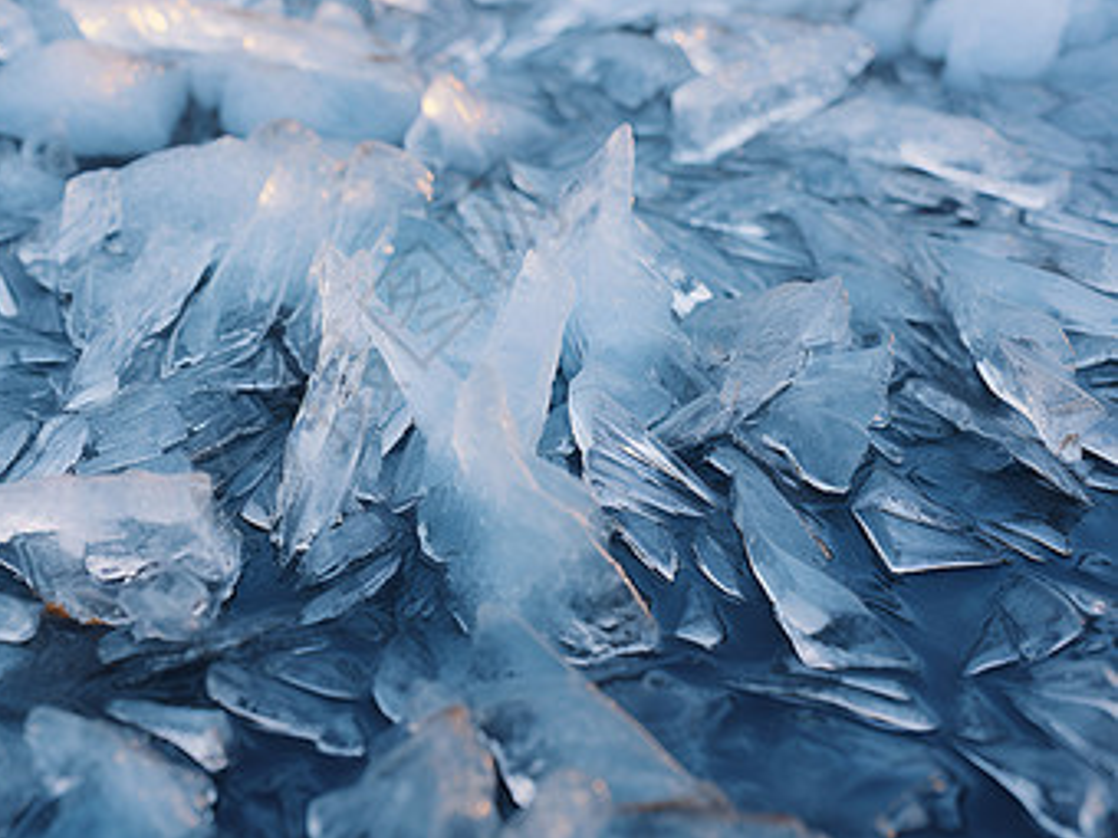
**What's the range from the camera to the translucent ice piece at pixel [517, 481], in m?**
0.545 meters

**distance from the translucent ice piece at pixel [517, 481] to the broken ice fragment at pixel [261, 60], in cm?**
44.0 centimeters

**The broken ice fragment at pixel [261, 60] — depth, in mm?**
887 millimeters

